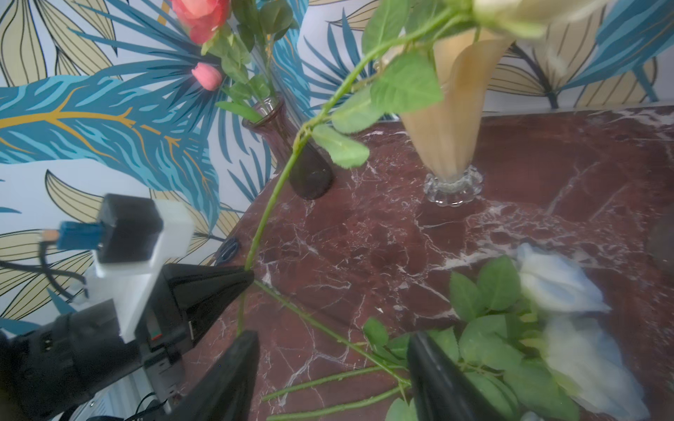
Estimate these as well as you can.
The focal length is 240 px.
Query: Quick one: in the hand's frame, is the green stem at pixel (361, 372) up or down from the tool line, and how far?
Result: 0.241 meters down
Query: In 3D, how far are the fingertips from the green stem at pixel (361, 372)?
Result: About 0.277 meters
